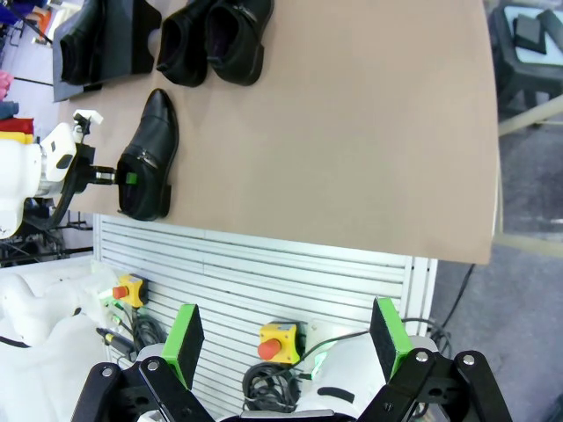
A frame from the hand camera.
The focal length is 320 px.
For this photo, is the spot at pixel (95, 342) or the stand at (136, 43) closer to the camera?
The stand at (136, 43).

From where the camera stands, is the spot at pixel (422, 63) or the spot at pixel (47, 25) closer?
Closer: the spot at pixel (422, 63)

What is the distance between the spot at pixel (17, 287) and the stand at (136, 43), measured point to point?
About 71.7 centimetres, straight-line.

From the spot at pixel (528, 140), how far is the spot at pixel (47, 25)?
Around 507.4 centimetres, point to point.

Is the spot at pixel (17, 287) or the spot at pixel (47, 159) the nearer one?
The nearer one is the spot at pixel (47, 159).

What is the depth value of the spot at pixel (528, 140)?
Around 101.8 centimetres.

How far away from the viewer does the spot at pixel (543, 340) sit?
98.0 centimetres.

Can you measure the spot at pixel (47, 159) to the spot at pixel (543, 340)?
It's about 173.6 centimetres.

